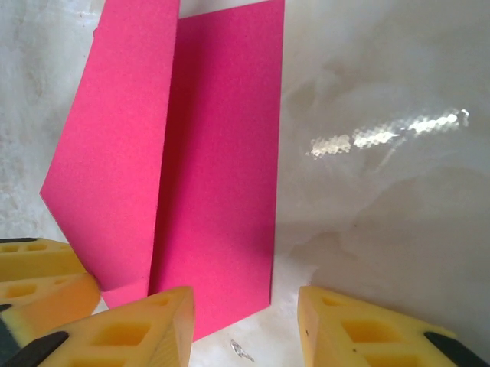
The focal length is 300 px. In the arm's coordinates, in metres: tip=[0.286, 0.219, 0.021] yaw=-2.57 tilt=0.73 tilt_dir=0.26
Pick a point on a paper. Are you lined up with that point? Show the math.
Paper: at (211, 238)
Spot straight below the gripper: (269, 284)
Offset right in the picture ≈ -0.024 m
Offset up in the picture ≈ 0.011 m
Picture right, in the arm's axes = (cos(yaw), sin(yaw)) = (cos(-2.57), sin(-2.57)) = (-0.841, -0.541)
Picture up, in the arm's axes = (-sin(yaw), cos(yaw)) = (0.541, -0.841)
Move = offset right · picture right + offset up · picture up = -0.024 · (-0.841, -0.541) + 0.011 · (0.541, -0.841) = (0.026, 0.004) m
New position = tip + move = (0.286, 0.219) + (0.026, 0.004) = (0.312, 0.223) m
Distance to move = √(0.026² + 0.004²) = 0.026 m
Lined up (within 0.02 m)? 0.026 ≥ 0.02, so no
